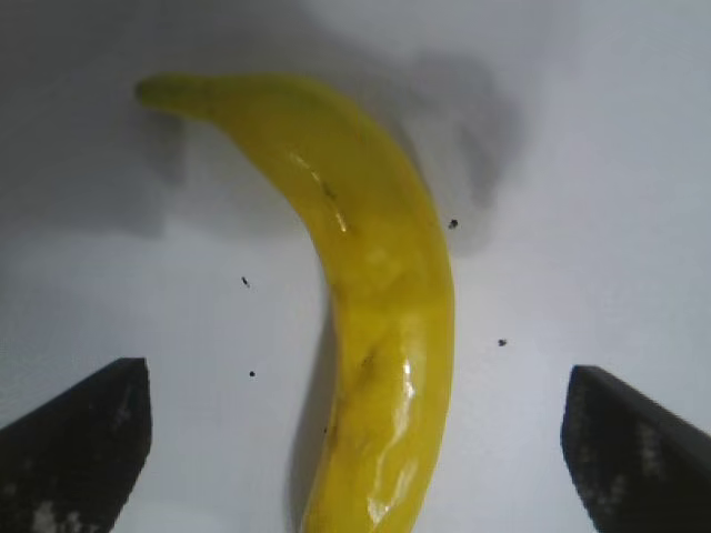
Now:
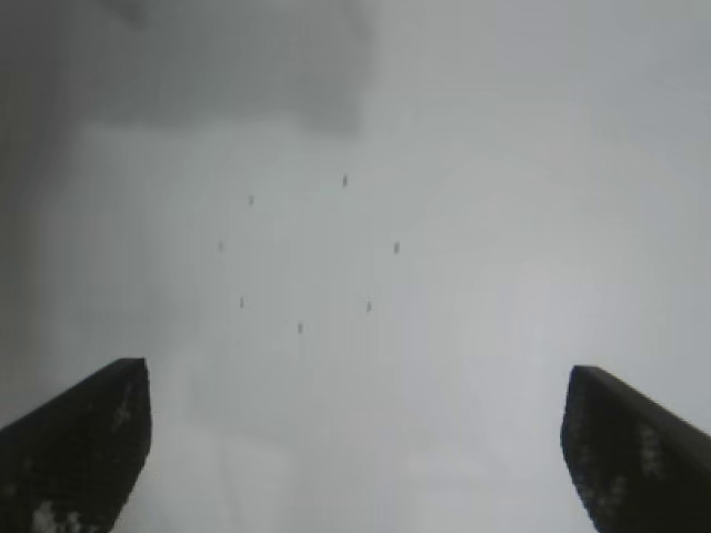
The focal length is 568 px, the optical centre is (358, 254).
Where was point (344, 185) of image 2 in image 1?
hidden
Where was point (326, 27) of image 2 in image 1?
[466, 21]
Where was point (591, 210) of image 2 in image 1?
out of view
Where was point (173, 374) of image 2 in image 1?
hidden
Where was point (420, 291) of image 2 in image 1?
[505, 428]
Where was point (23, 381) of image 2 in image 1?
out of view
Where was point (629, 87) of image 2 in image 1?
out of view
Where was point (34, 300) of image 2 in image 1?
out of view
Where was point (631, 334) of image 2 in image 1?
out of view
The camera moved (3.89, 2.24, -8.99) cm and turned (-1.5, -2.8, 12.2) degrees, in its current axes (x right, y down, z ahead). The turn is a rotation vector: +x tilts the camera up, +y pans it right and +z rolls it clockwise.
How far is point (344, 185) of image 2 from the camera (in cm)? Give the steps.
Match in image 1: hidden, so can't triangulate
Depth ≈ 27.0 cm
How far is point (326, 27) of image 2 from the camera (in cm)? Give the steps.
Match in image 1: (466, 21)
Lens distortion: small
With the camera's turn undone = (466, 21) rotated by (1.5, 2.8, -12.2) degrees = (442, -20)
Parallax in x = 442 - 326 = 116 px
Pixels from centre = 442 - 358 = 84 px
Depth = (focal length * move right - pixels from centre * move ahead) / parallax = (568 * 3.89 - 84 * (-8.99)) / 116 = (2209.52 - (-755.16)) / 116 = 2964.68 / 116 = 25.6 cm
